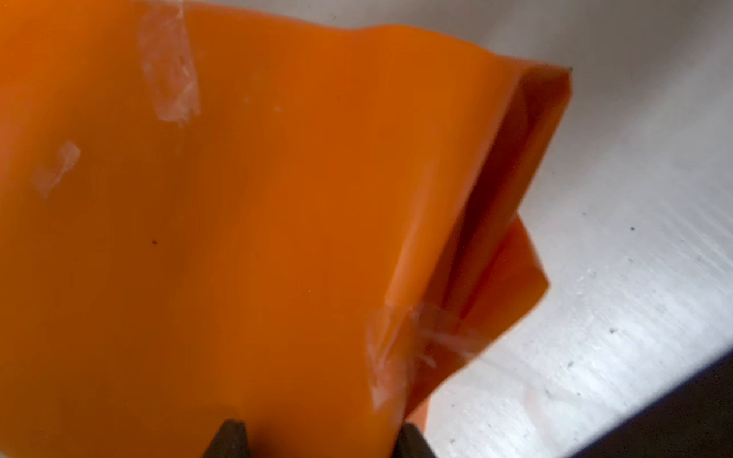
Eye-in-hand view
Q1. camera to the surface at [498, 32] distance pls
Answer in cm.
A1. 16 cm

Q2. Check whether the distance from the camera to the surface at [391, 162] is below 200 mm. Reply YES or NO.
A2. YES

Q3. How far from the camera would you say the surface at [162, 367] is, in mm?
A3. 98 mm

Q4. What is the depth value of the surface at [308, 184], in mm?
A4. 91 mm

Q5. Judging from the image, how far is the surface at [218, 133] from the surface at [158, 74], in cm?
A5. 3 cm

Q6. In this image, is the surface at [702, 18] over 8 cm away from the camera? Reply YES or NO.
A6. YES

